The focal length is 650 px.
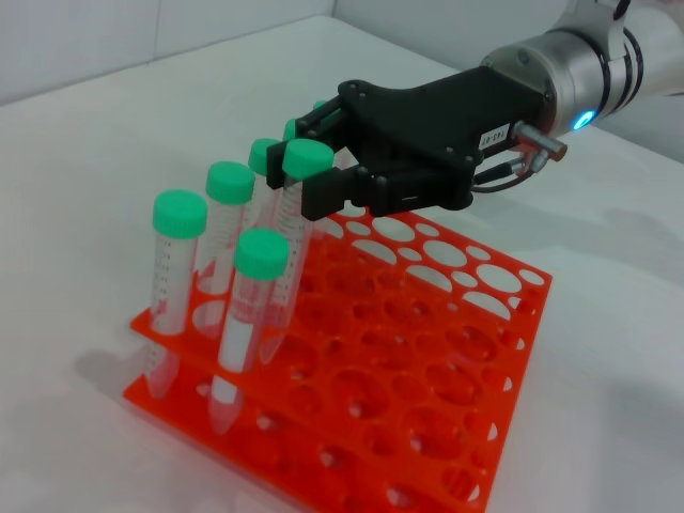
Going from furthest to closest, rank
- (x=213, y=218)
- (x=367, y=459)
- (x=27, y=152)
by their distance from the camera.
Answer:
(x=27, y=152) → (x=213, y=218) → (x=367, y=459)

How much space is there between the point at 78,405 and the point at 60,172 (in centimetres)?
20.7

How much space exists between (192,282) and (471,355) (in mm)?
155

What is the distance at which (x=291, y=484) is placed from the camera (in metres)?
0.294

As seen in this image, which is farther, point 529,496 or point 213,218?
point 529,496

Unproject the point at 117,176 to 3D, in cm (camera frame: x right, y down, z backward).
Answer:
(-15.6, -5.9, -46.9)

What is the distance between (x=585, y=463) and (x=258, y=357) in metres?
0.203

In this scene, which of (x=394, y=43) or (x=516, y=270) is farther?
(x=394, y=43)

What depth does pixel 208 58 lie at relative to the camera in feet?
2.273

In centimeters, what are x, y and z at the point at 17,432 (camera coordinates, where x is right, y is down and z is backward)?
(-13.9, 7.6, -28.8)

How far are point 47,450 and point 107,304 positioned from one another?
9.9 cm

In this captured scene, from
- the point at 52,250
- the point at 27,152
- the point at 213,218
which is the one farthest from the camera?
the point at 27,152

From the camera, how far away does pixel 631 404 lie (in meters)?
0.417

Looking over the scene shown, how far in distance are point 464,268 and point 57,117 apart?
33.8 centimetres

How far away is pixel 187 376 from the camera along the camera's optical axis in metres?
0.323

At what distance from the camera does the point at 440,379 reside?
321mm

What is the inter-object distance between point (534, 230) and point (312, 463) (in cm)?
35.1

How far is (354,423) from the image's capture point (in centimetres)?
27.1

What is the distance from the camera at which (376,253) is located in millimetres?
409

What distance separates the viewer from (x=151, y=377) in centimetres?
30.5

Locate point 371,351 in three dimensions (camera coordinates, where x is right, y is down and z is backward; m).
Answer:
(0.018, 0.045, -0.320)

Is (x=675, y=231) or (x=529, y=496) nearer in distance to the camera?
(x=529, y=496)

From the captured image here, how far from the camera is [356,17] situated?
92.7cm
